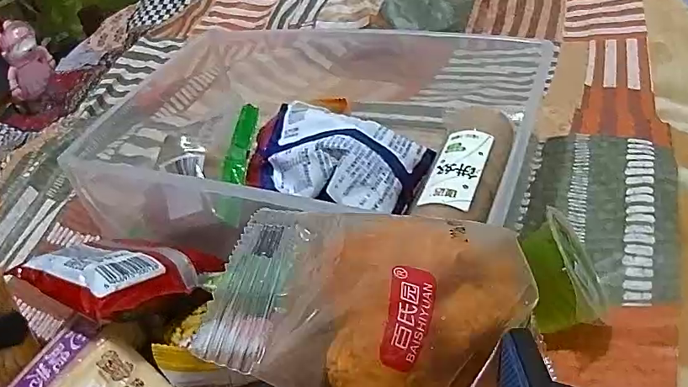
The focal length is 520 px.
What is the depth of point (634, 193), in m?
0.269
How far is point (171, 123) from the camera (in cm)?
33.1
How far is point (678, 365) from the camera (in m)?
0.199
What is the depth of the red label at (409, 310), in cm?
10.4
